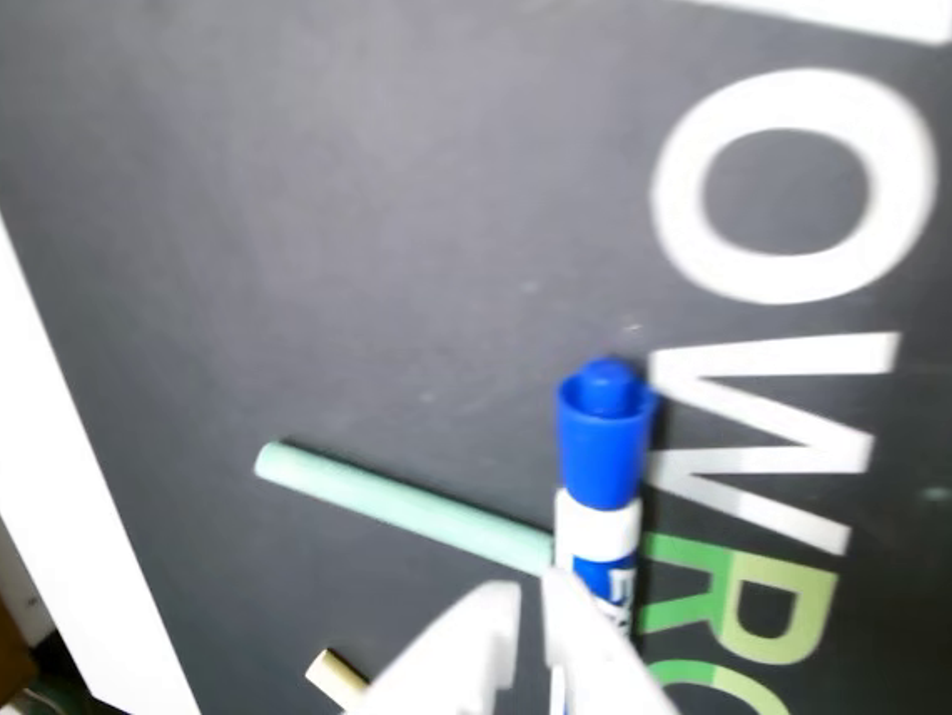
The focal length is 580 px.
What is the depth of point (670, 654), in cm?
14.5
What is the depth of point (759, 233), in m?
0.099
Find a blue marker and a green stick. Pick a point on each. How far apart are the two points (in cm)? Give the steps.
Blue marker: pixel (607, 445), depth ≈ 10.6 cm
Green stick: pixel (405, 496), depth ≈ 14.6 cm
Gap in the image plane ≈ 4.9 cm
Depth gap = 14.6 − 10.6 = 4.0 cm
Distance = √(gap in the image plane² + depth gap²) = √(4.9² + 4.0²) = 6.3 cm
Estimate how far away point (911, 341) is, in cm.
9.8
